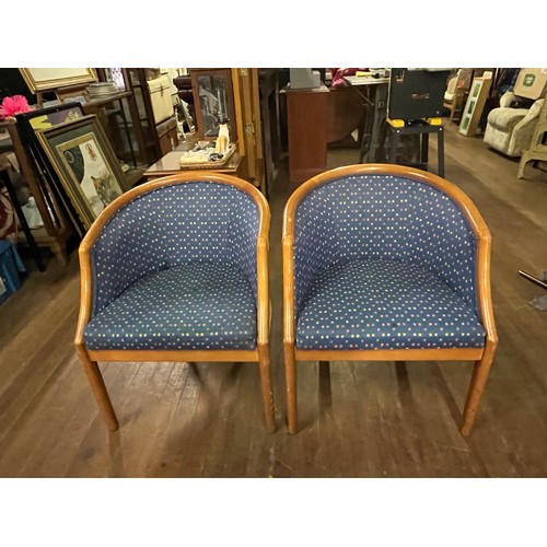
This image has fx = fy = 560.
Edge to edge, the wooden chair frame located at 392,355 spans 2.3 ft.
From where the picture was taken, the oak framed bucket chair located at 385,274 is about 5.5 ft away.
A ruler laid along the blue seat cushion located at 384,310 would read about 1.5 ft.
